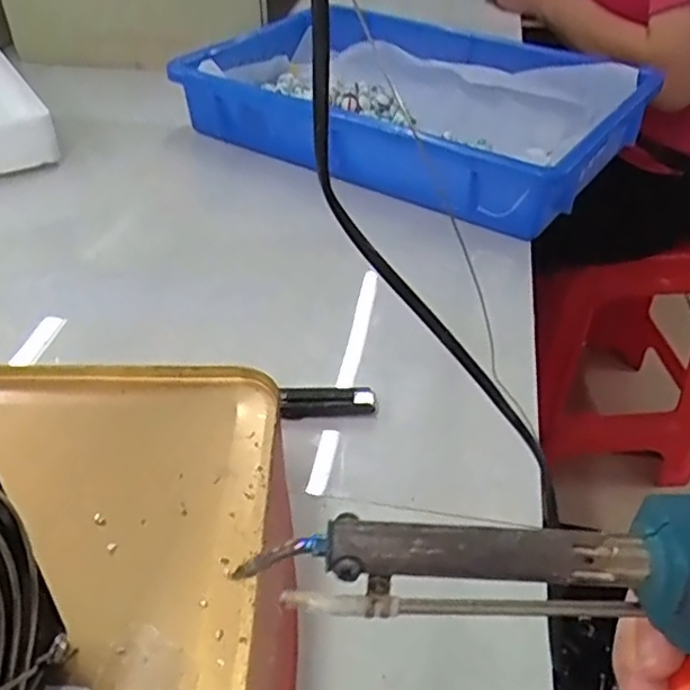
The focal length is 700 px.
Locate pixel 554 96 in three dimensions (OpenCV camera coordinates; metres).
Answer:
(0.195, -0.232, 0.651)

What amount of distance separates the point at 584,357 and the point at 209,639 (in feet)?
4.69

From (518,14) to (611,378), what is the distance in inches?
34.59

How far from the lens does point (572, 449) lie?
4.152 feet

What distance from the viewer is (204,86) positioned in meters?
0.59

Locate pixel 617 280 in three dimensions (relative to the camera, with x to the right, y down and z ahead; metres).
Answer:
(0.424, -0.100, 1.085)

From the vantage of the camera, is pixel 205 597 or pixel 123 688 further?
pixel 205 597

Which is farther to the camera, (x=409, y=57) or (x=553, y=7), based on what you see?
(x=553, y=7)

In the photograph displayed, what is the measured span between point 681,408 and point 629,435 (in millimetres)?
96

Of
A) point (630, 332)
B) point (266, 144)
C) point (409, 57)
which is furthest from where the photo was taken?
point (630, 332)

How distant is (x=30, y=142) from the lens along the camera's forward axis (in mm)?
575

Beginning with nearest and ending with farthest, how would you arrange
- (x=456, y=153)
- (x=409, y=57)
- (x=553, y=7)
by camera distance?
1. (x=456, y=153)
2. (x=409, y=57)
3. (x=553, y=7)

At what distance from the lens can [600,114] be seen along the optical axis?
2.092ft

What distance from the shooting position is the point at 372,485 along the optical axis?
344 millimetres

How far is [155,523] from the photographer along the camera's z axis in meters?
0.25

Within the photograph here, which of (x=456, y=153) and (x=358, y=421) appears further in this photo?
(x=456, y=153)

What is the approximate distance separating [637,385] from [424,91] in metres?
1.05

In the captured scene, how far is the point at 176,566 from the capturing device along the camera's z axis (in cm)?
23.4

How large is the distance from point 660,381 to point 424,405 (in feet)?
4.27

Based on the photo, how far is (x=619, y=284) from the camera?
1094 mm

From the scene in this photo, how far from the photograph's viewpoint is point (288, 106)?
0.56 m

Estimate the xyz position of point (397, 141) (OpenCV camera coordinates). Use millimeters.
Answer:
(39, -149, 510)

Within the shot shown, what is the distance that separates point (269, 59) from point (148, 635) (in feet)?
1.96
